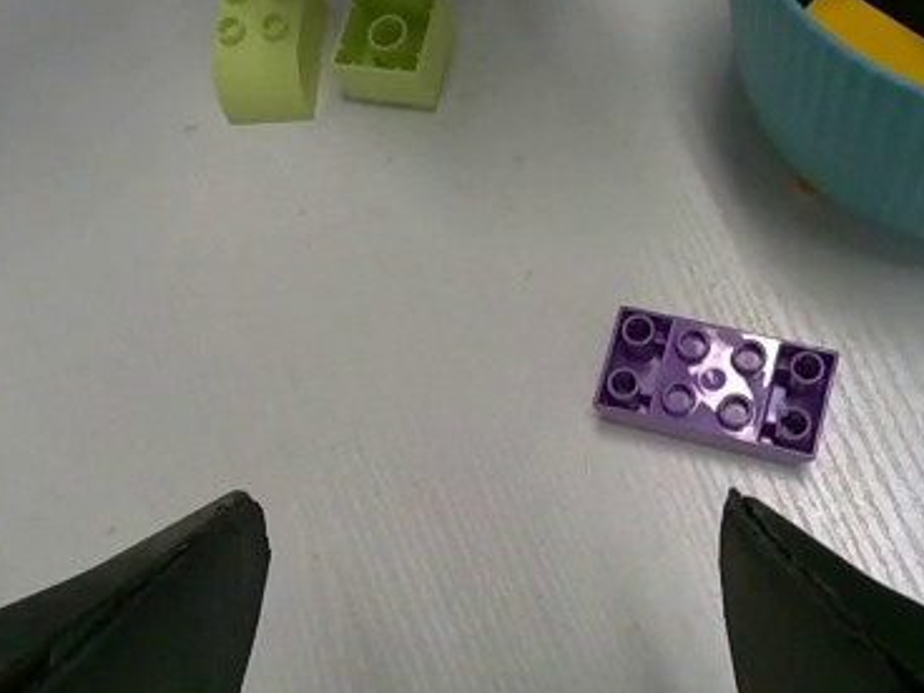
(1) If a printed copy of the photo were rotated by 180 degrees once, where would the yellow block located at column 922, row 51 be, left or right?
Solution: Left.
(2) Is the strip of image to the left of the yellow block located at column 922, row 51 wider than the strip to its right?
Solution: Yes.
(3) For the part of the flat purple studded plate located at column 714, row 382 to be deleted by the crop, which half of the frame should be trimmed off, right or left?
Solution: Right.
